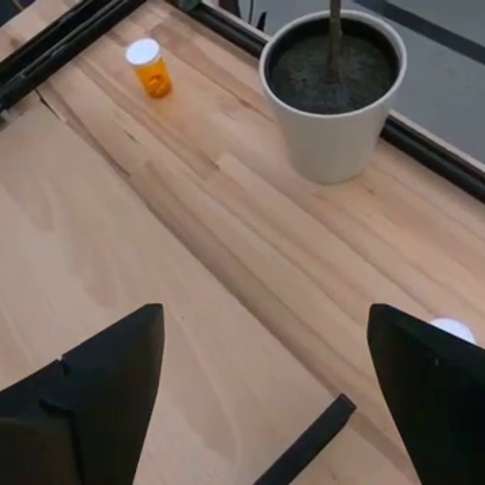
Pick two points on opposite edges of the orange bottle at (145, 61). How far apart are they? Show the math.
True size ≈ 7.4 cm
Edges: (139, 41), (158, 97)
Apparent size = √((158 - 139)² + (97 - 41)²) = 59 px
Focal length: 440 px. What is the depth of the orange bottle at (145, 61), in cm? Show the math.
Distance from the camera = focal length · true size / apparent size = 440 · 7.4 / 59 = 55.2 cm
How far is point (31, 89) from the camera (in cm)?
67.3
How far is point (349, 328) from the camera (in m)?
0.435
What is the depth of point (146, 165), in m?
0.570
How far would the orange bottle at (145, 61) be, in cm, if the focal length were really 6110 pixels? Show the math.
Distance from the camera = focal length · true size / apparent size = 6110 · 7.4 / 59 = 766.3 cm
